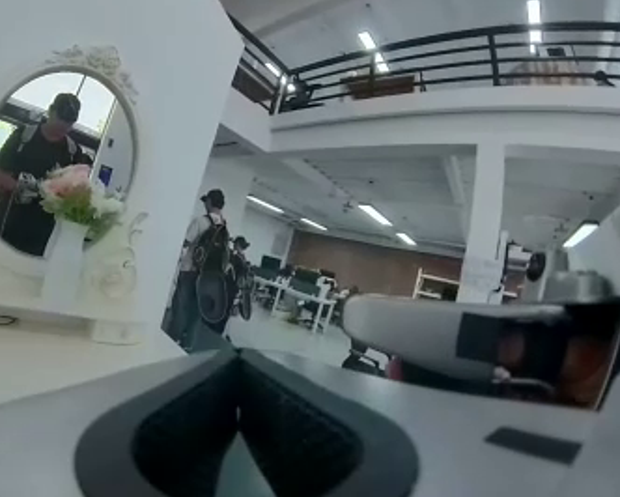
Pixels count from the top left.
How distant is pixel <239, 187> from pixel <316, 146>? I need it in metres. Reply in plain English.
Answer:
The vector from pixel <316, 146> to pixel <239, 187> has a length of 2.008 m.
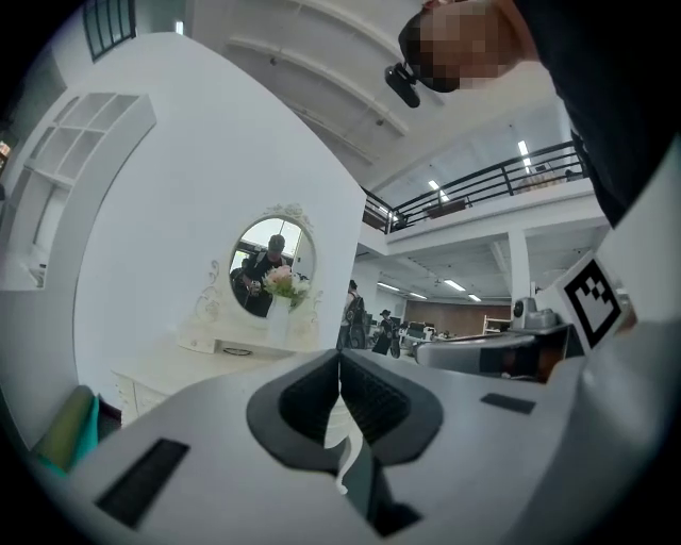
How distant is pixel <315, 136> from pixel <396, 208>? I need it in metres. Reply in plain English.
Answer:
The vector from pixel <396, 208> to pixel <315, 136> has a length of 2.902 m.
